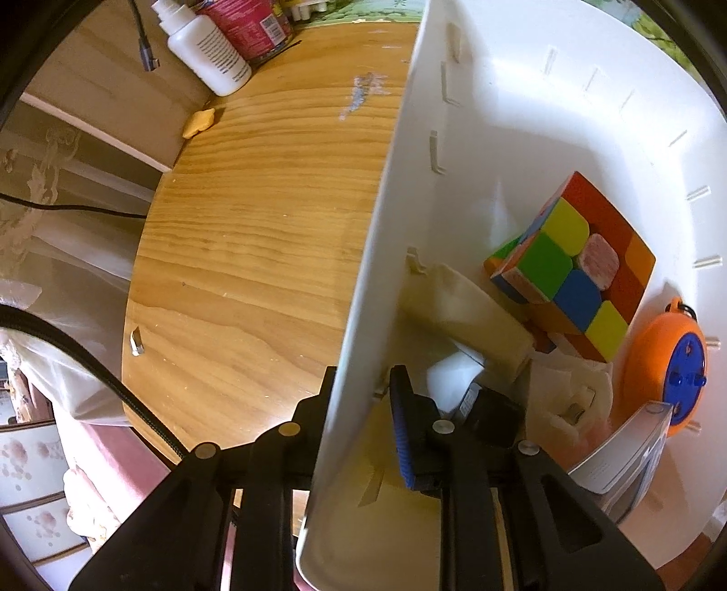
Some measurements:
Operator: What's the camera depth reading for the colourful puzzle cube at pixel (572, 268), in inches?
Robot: 3.7 inches
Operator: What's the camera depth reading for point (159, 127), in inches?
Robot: 7.6 inches
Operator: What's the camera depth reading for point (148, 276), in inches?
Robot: 9.1 inches
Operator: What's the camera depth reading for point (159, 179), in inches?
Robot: 9.5 inches
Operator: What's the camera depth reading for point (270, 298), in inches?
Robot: 7.9 inches
